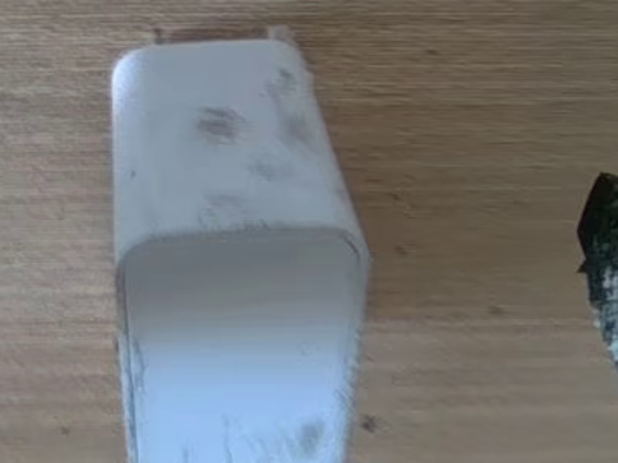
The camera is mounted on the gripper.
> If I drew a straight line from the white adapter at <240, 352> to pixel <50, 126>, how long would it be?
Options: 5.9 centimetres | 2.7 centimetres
5.9 centimetres
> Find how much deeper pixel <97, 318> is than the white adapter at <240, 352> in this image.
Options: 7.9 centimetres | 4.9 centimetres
4.9 centimetres
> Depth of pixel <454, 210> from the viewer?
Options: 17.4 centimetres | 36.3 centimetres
17.4 centimetres
